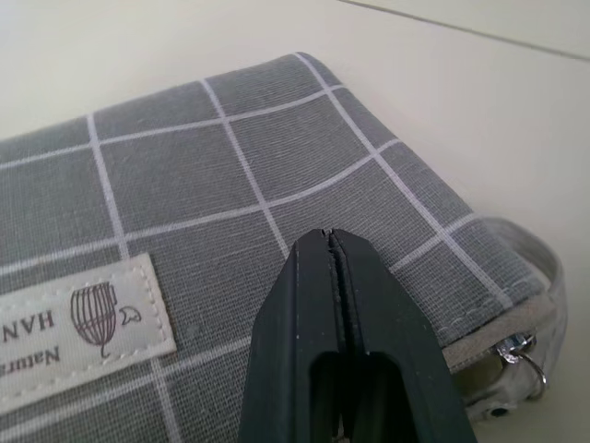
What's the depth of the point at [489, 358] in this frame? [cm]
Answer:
7.7
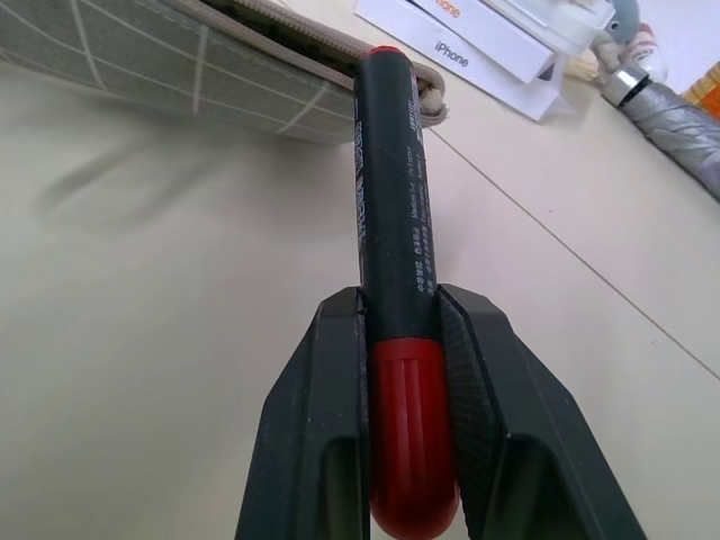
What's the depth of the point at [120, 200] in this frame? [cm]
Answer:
17.5
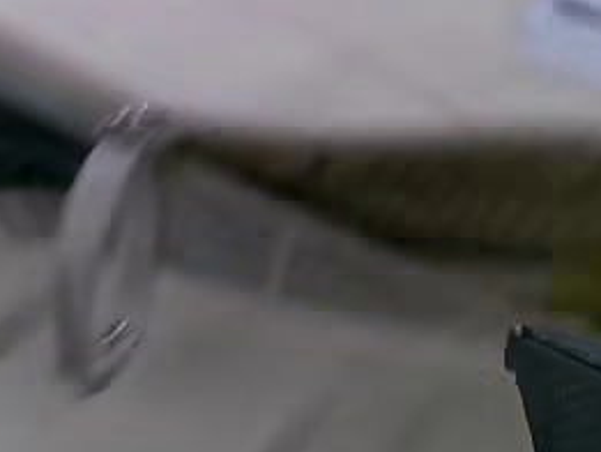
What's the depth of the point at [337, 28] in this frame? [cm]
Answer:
43.3
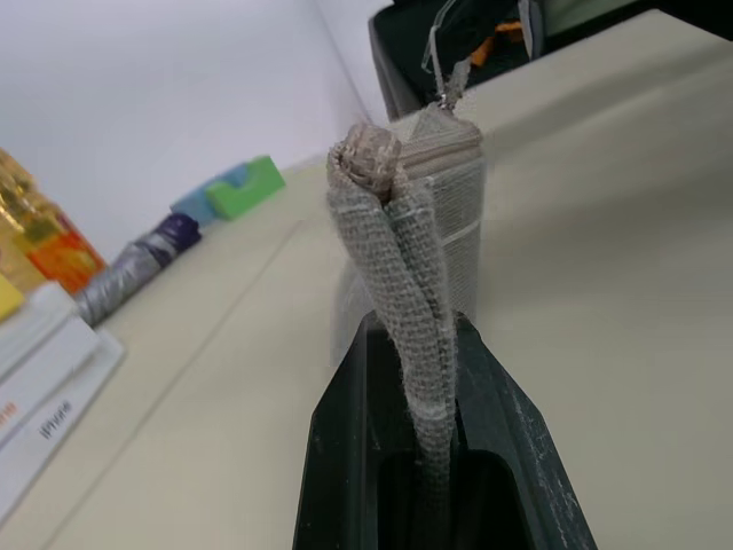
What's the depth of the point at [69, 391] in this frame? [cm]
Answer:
30.7
